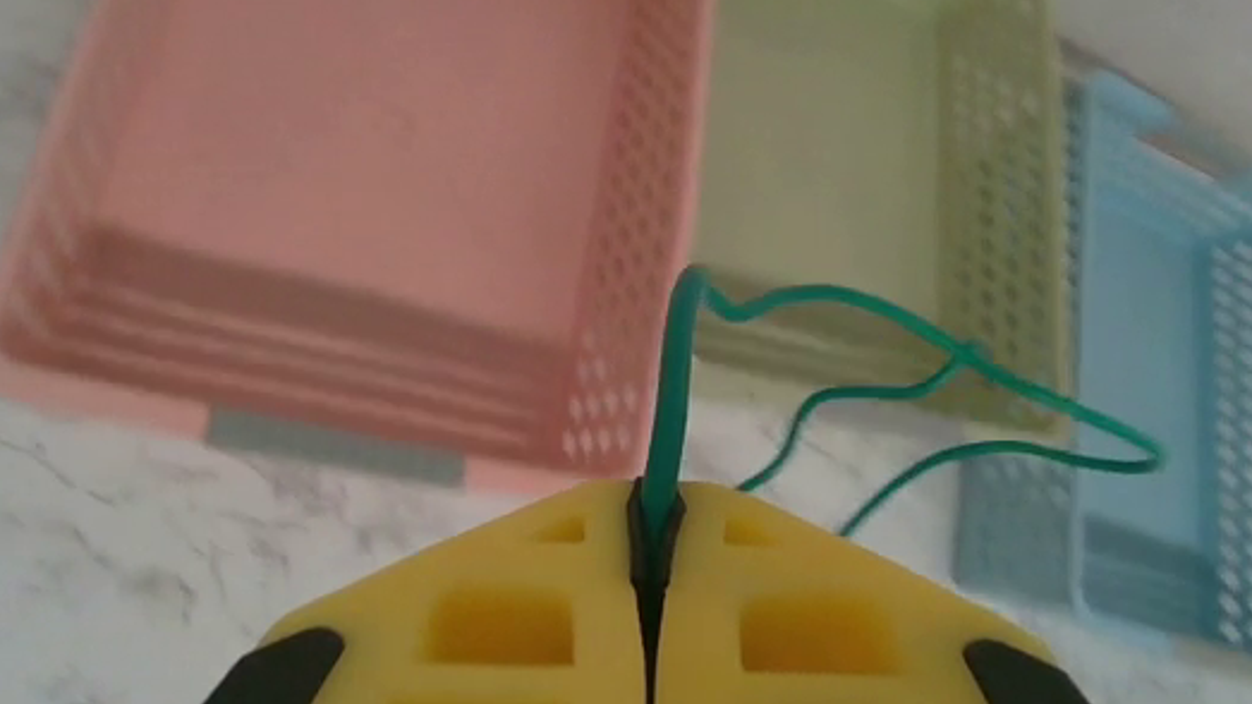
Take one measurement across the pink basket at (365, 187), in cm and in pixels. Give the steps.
Physical span ≈ 21.3 cm
Edges: (92, 14), (698, 150)
Apparent span = √((698 - 92)² + (150 - 14)²) = 621 px
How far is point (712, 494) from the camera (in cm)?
8.7
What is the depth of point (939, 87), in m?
0.556
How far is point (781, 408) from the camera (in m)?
0.462
